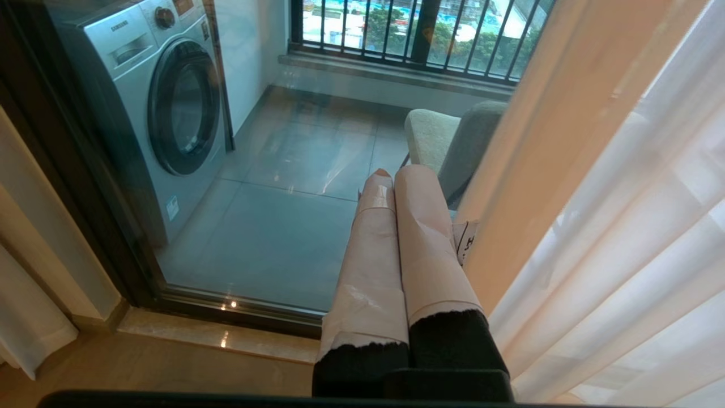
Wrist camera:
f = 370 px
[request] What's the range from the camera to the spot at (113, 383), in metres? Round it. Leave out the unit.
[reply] 1.04
